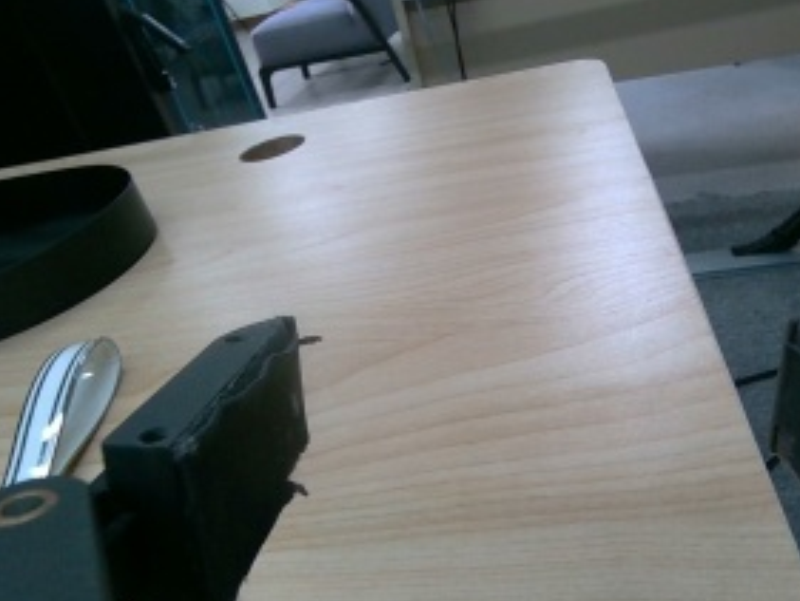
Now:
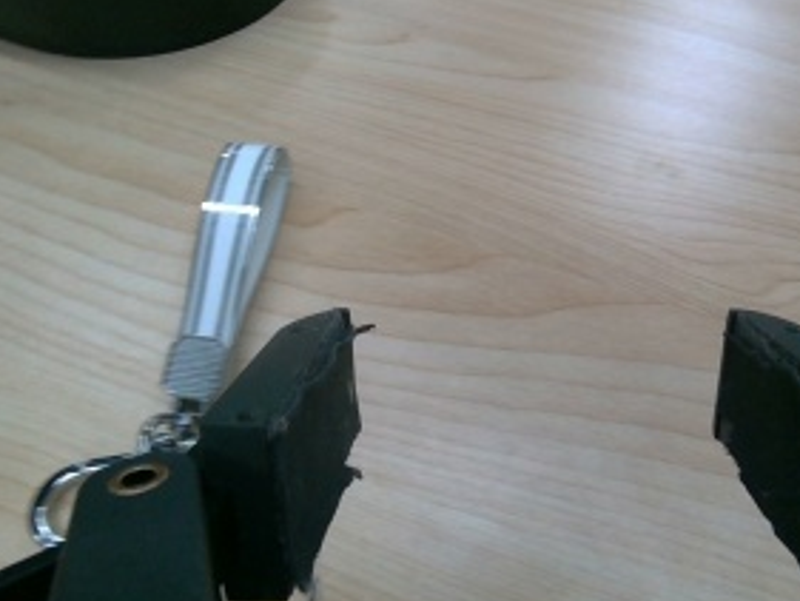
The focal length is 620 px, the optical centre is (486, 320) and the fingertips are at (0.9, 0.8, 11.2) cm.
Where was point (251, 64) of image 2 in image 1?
[101, 309]
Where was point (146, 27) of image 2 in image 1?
[9, 309]
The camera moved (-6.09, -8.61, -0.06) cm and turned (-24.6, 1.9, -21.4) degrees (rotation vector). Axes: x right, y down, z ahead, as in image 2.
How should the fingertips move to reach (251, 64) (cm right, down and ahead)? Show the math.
Same point in image 1: (101, 309)
Lens distortion: small
With the camera's turn undone = (101, 309) rotated by (24.6, -1.9, 21.4) degrees = (96, -157)
Parallax in y = -157 - 64 = -221 px
Pixels from centre = -157 - 320 = -477 px
Depth = (focal length * move down - pixels from centre * move ahead) / parallax = (620 * (-8.61) - (-477) * (-0.06)) / (-221) = (-5338.2 - 28.62) / (-221) = -5366.82 / (-221) = 24.3 cm
Right of the camera = (x - centre x) * depth / focal length = (251 - 486) * 24.3 / 620 = -9.2 cm
Down from the camera = (y - centre y) * depth / focal length = (64 - 320) * 24.3 / 620 = -10.0 cm
From the fingertips = (right, down, depth) - fingertips = (-9.2, -10.0, 24.3) - (0.9, 0.8, 11.2) = (-10.1, -10.8, 13.1) cm
Between the fingers? no
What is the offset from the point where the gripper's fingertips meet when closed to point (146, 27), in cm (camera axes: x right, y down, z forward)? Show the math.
Same point in image 1: (9, 309)
Lens distortion: small
With the camera's turn undone = (9, 309) rotated by (24.6, -1.9, 21.4) degrees = (-17, -206)
Parallax in y = -206 - 27 = -233 px
Pixels from centre = -206 - 320 = -526 px
Depth = (focal length * move down - pixels from centre * move ahead) / parallax = (620 * (-8.61) - (-526) * (-0.06)) / (-233) = (-5338.2 - 31.56) / (-233) = -5369.76 / (-233) = 23.0 cm
Right of the camera: about -12.8 cm
Down from the camera: about -11.0 cm
From the fingertips = (right, down, depth) - fingertips = (-12.8, -11.0, 23.0) - (0.9, 0.8, 11.2) = (-13.7, -11.8, 11.8) cm
Between the fingers? no
